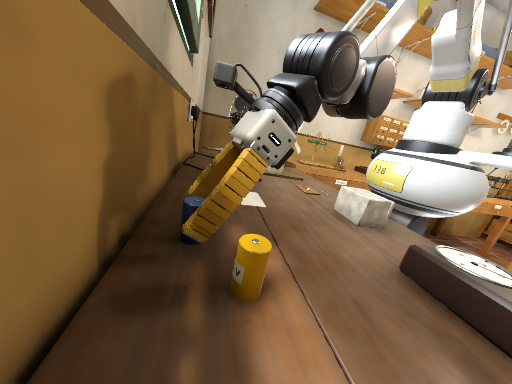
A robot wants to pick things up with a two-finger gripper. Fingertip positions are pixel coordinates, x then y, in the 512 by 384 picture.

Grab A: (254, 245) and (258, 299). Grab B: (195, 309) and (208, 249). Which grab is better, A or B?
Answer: A

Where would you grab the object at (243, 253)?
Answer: [[224, 260], [276, 273]]

